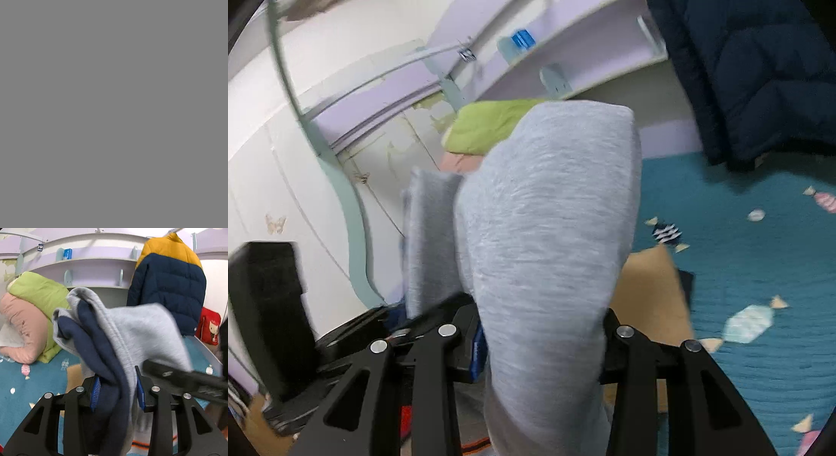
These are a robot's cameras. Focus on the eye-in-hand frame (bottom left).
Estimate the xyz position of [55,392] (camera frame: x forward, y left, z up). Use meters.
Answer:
(0.414, 0.280, -0.237)

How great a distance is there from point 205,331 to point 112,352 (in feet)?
4.267

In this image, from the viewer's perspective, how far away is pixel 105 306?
0.965 m

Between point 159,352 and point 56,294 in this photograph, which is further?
point 56,294

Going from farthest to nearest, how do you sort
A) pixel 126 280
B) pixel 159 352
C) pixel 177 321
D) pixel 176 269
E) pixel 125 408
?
pixel 126 280 > pixel 177 321 > pixel 176 269 > pixel 159 352 > pixel 125 408

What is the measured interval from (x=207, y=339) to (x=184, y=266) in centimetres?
86.7

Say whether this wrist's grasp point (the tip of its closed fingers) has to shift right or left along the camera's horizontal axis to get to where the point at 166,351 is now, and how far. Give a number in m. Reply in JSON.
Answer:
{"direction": "right", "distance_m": 0.049}

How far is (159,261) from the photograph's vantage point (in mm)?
470

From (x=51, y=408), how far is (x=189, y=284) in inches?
32.86

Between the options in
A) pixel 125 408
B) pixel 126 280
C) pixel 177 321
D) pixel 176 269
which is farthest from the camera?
pixel 126 280

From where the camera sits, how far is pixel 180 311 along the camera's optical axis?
0.616m

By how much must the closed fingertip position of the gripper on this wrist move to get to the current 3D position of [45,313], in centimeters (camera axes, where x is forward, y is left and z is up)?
(37.6, 39.5, 19.1)

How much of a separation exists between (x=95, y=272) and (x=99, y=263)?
0.095 metres

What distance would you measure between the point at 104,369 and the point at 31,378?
593 millimetres

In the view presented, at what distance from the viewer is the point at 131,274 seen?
2.532ft

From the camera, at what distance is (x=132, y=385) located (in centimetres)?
9.1

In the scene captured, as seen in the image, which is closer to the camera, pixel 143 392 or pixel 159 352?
pixel 143 392

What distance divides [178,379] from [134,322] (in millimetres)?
79

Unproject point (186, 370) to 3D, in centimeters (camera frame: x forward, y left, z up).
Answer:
(9.3, -7.8, -3.2)

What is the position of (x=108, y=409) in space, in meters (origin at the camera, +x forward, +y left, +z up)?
(0.077, 0.005, -0.057)

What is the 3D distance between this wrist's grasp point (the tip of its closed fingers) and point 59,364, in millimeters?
560

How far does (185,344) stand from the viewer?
0.808 metres

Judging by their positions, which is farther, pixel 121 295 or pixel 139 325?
pixel 121 295

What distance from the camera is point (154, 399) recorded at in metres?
0.063

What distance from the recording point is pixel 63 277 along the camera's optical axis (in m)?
0.789

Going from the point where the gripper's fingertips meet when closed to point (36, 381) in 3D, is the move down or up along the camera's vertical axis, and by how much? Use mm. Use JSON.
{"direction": "down", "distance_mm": 177}

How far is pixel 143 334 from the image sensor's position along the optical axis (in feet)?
0.360
